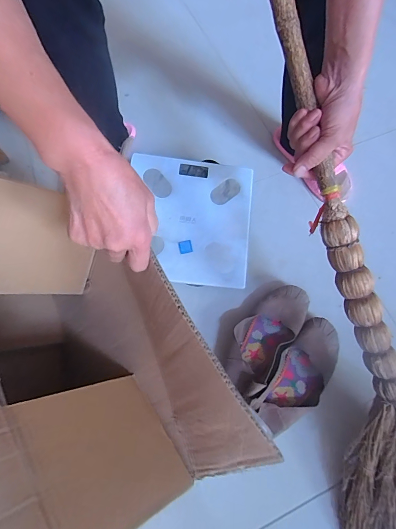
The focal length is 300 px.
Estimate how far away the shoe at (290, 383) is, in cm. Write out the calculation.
Opposite edges: (333, 326), (269, 430)
Physical size across the view: about 21.6 cm
Apparent size = sqrt((333 - 269)^2 + (430 - 326)^2) = 122 px
Depth = focal length * physical size / apparent size = 300 * 21.6 / 122 = 53.1 cm
